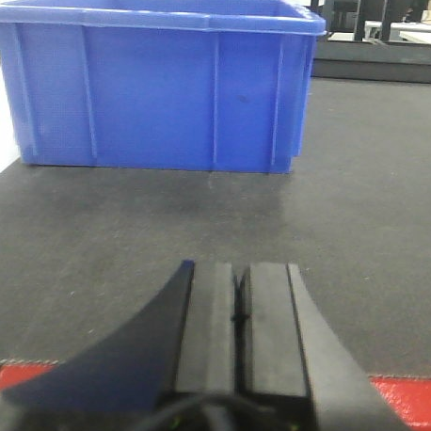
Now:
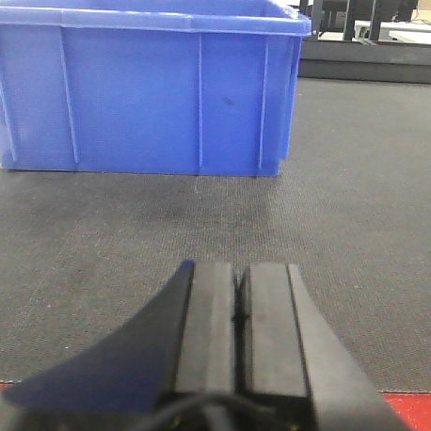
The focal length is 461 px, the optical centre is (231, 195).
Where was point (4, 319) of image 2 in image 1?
[30, 304]
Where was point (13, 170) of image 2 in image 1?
[34, 165]
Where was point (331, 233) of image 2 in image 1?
[343, 228]
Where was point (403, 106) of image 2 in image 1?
[414, 106]
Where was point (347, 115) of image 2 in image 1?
[358, 114]
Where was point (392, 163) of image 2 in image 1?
[403, 161]
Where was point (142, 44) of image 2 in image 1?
[160, 43]
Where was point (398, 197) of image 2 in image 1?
[408, 194]
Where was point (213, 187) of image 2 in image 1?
[226, 183]
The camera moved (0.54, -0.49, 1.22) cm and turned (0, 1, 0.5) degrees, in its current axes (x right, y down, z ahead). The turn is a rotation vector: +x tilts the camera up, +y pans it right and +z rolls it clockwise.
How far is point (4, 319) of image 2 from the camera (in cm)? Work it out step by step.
Match in image 1: (30, 304)
Lens distortion: small
Without the rotation = (30, 304) rotated by (0, -1, -0.5) degrees = (21, 307)
Shift in x = 21 - 4 = 17 px
Pixels from centre = 21 - 231 = -210 px
Depth = (focal length · move right - pixels from centre · move ahead) / shift = (461 · 0.54 - (-210) · 1.22) / 17 = (248.94 - (-256.2)) / 17 = 505.14 / 17 = 29.7 cm
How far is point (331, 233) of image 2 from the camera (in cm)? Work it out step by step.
Match in image 1: (343, 228)
Lens distortion: small
Without the rotation = (343, 228) rotated by (0, -1, -0.5) degrees = (335, 227)
Shift in y = 227 - 233 = -6 px, too small to triangulate
Estimated depth ≈ 41.0 cm
